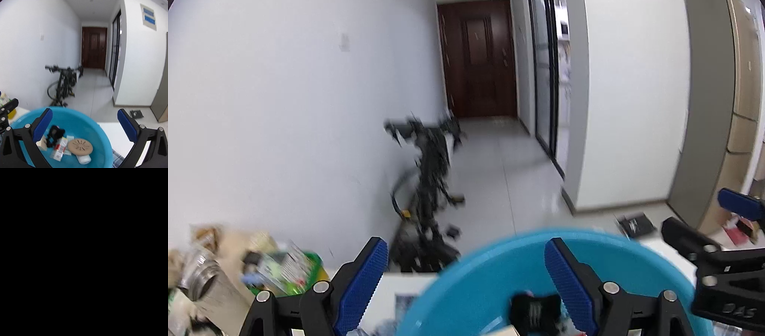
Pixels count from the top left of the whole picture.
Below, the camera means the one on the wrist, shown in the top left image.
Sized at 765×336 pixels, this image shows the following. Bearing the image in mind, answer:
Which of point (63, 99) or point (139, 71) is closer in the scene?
point (139, 71)

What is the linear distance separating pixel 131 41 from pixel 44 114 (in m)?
1.367

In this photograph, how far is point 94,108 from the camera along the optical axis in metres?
1.460

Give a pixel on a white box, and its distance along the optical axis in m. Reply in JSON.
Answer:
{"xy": [42, 144], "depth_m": 0.177}

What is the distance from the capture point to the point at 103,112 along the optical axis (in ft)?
4.449

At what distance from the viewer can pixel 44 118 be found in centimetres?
8.4

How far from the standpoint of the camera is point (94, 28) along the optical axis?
121.19 inches

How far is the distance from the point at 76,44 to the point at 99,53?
4.279 feet

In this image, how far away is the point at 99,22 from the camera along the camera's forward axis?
9.495 ft

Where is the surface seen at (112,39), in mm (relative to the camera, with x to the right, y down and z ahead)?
(1023, -1614, 2419)

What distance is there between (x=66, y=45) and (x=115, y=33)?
1.525 meters

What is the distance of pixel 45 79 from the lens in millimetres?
1212

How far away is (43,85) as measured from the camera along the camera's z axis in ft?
3.866

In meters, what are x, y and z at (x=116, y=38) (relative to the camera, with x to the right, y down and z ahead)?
(0.931, -1.314, 1.876)

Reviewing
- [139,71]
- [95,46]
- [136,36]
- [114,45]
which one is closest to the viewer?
[136,36]

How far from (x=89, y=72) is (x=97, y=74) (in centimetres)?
40.1

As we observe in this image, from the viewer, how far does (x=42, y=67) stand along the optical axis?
109.7 cm

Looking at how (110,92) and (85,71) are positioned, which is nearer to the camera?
(110,92)

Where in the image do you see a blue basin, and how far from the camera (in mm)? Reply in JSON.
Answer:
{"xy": [79, 116], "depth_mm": 262}
